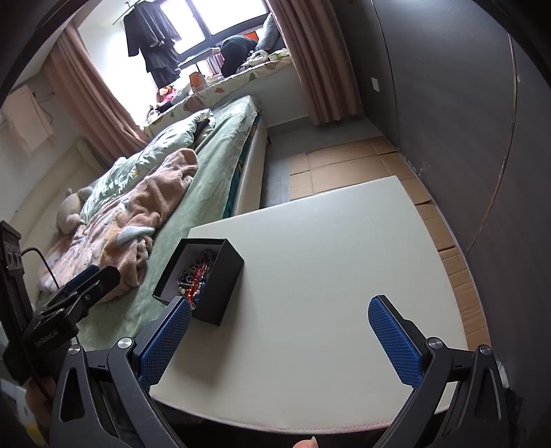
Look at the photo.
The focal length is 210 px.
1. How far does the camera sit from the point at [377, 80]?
86.6 cm, roughly.
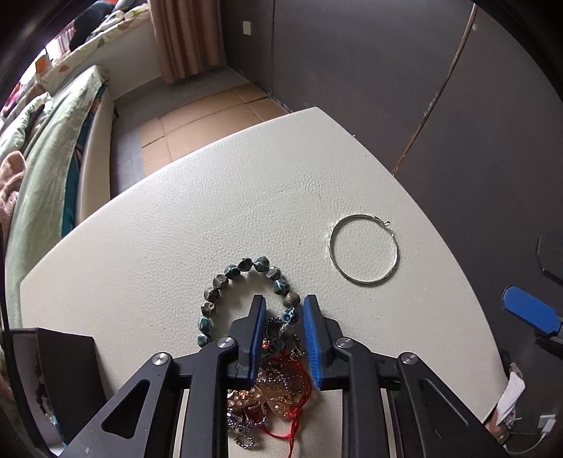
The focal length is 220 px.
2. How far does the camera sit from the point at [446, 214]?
42.9 cm, roughly.
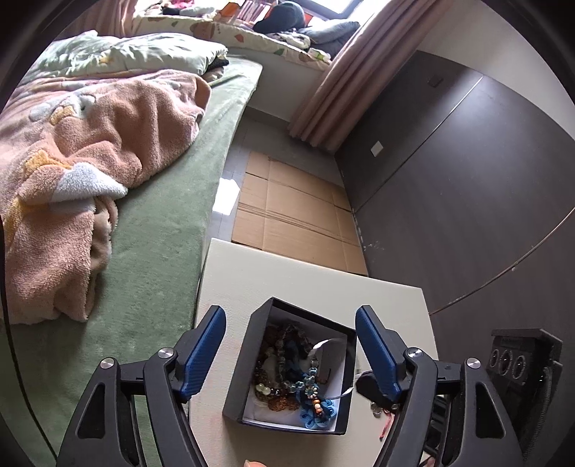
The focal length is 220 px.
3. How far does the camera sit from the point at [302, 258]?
91.6 cm, roughly.
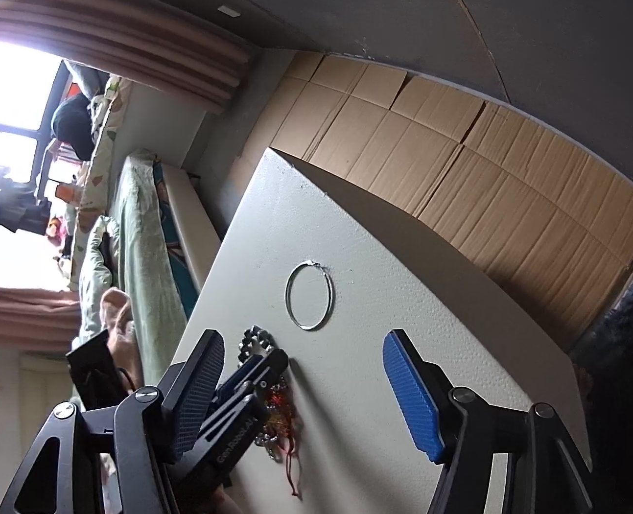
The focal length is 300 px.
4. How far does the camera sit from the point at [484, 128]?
53.0 cm, roughly.
